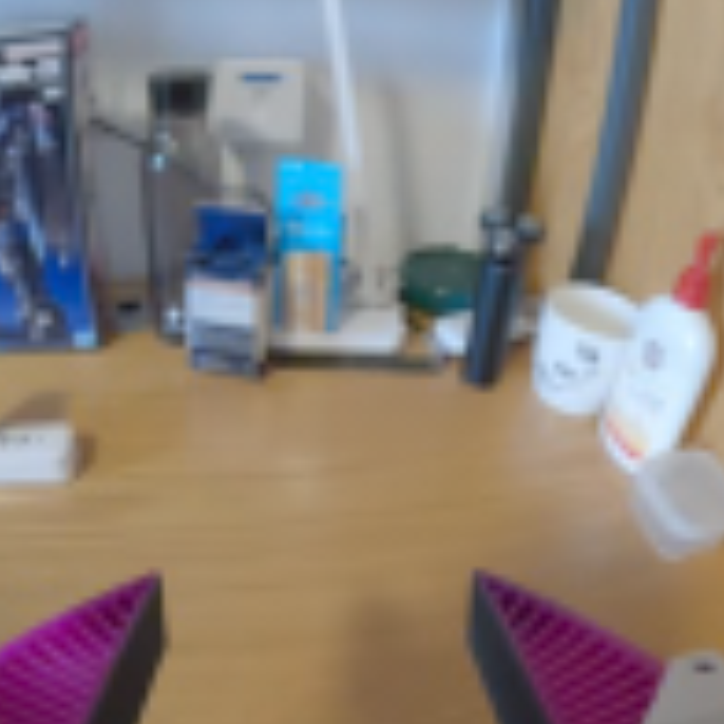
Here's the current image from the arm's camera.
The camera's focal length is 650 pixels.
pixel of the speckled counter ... speckled counter not found
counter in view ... 1
